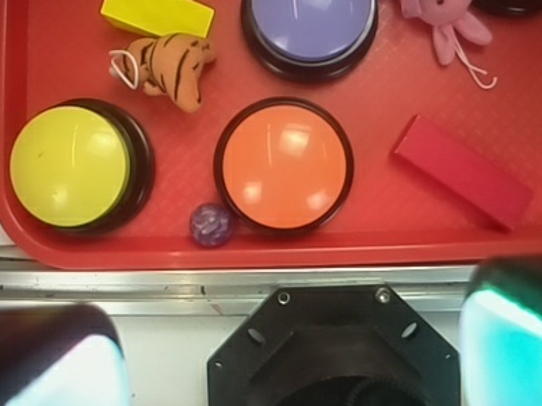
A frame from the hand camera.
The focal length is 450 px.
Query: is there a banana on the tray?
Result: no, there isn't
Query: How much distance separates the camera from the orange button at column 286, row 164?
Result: 10.0 inches
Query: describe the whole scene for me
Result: a red tray holds several round buttons with black bases, including yellow, orange and purple ones, along with a yellow block, a red block, a small striped tiger toy, a pink toy and a purple see-through ball. below the tray there's a metal rail and a black angular part with screw holes on a pale surface. blurry gripper fingers show at the lower left and right edges.
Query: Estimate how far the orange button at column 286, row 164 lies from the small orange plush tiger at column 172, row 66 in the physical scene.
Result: 3.3 inches
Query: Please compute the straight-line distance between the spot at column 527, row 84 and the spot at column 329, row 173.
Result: 6.0 inches
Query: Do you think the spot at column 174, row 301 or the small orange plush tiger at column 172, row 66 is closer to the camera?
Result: the small orange plush tiger at column 172, row 66
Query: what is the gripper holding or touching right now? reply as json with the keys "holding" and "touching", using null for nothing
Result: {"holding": null, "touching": null}
